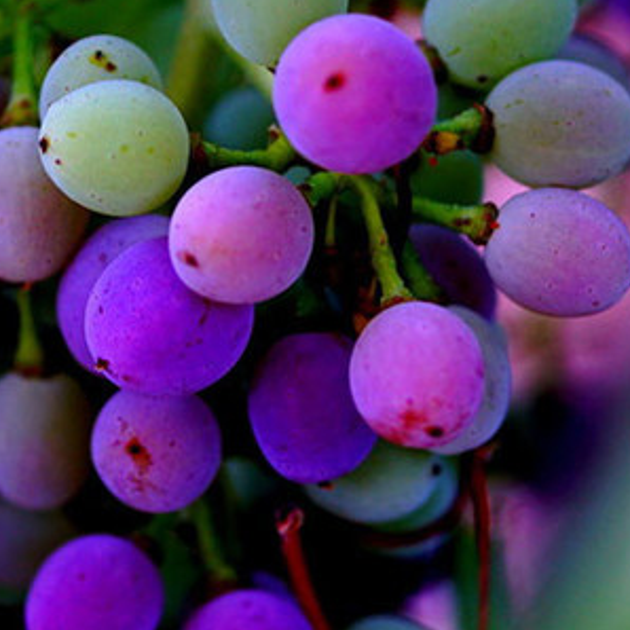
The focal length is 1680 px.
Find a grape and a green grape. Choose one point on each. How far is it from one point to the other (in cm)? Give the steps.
Grape: pixel (161, 326), depth ~ 14.7 cm
Green grape: pixel (115, 146), depth ~ 14.9 cm
Gap across the image ~ 1.6 cm
Depth gap = 14.9 - 14.7 = 0.2 cm
Straight-line distance = sqrt(gap across the image**2 + depth gap**2) = sqrt(1.6**2 + 0.2**2) = 1.6 cm
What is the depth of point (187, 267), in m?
0.145
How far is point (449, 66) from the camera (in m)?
0.173
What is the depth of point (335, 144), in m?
0.141
